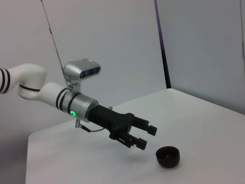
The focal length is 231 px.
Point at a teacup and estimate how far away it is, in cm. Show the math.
Position in the image: (168, 156)
Opposite edges: (156, 157), (179, 157)
Apparent size = 179 - 156 = 23 px
Actual size ≈ 4.8 cm
Distance from the camera = focal length * actual size / apparent size = 231 * 4.8 / 23 = 48.2 cm
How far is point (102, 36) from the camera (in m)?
0.846
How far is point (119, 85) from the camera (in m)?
0.923
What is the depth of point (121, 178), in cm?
50.2
